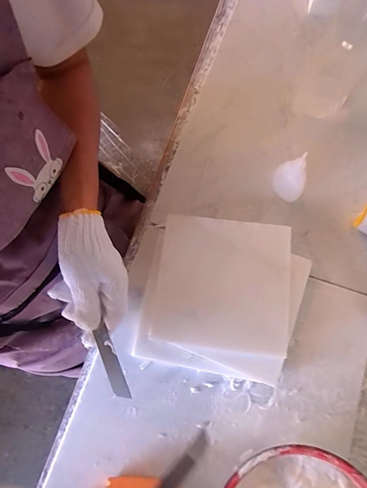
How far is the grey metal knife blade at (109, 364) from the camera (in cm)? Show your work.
Endpoints: (100, 322), (127, 398)
Actual size: about 8.9 cm
Apparent size = sqrt((127 - 100)^2 + (398 - 322)^2) = 81 px
Focal length: about 300 px
Depth = focal length * actual size / apparent size = 300 * 8.9 / 81 = 33.0 cm
